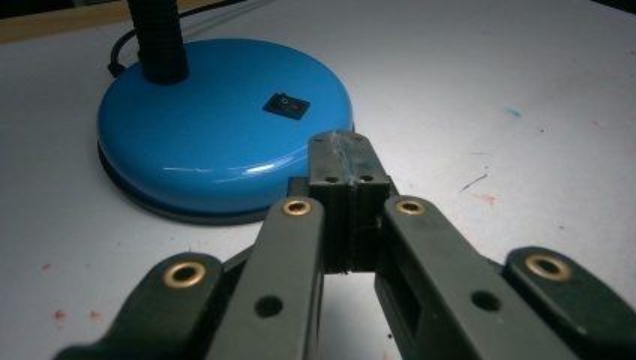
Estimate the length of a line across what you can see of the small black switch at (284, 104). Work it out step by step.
Actual size ≈ 1.9 cm
Edge pixels: (271, 100), (305, 112)
Size in the image = √((305 − 271)² + (112 − 100)²) = 36 px
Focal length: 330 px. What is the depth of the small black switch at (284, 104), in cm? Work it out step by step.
Depth = focal length × actual size ÷ size in the image = 330 × 1.9 ÷ 36 = 17.4 cm
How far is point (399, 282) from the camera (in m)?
0.067
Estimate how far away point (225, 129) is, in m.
0.160
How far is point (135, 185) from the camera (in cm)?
14.7
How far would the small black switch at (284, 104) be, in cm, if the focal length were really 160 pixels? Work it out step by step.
Depth = focal length × actual size ÷ size in the image = 160 × 1.9 ÷ 36 = 8.4 cm
